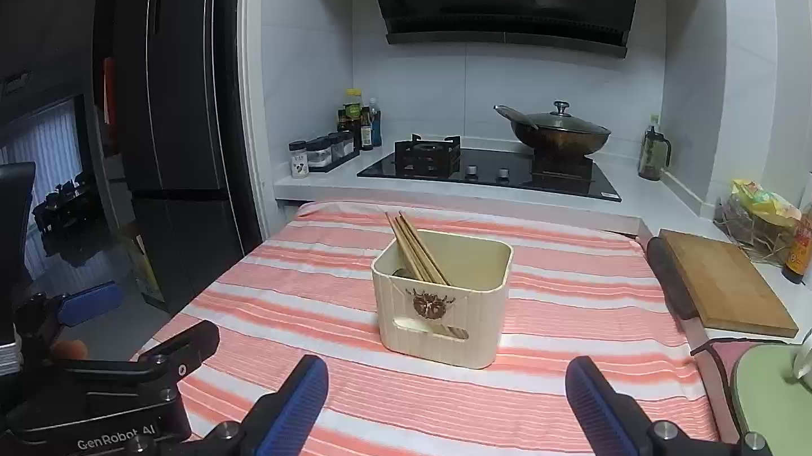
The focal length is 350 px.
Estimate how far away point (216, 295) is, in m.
0.545
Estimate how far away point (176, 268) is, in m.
1.207
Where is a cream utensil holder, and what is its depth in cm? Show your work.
Pixel: (418, 313)
Edges: (374, 287), (504, 307)
Size in pixels = sqrt((504 - 374)^2 + (307 - 287)^2) = 132 px
Real size: about 15.4 cm
Distance from the camera = focal length * real size / size in pixels = 350 * 15.4 / 132 = 40.8 cm
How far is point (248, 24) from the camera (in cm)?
65.2
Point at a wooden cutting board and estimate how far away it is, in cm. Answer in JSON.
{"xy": [731, 295], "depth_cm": 41.8}
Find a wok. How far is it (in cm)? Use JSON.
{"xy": [562, 135], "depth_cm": 86.1}
